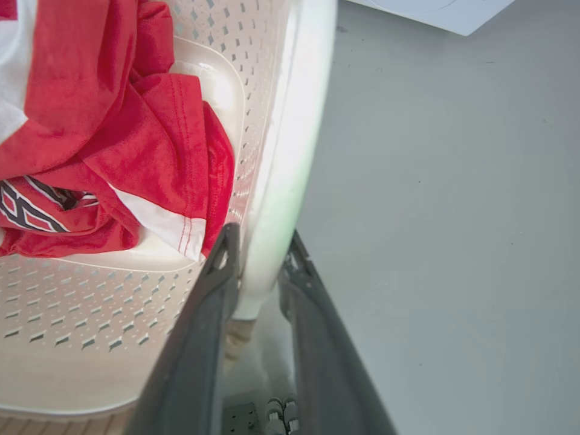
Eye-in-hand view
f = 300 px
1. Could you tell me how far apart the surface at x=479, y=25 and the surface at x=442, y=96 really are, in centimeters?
9
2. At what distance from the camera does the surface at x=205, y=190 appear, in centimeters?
21
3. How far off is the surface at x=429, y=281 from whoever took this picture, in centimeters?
43
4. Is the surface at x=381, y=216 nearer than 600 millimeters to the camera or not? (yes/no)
yes
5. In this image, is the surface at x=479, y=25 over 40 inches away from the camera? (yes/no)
no
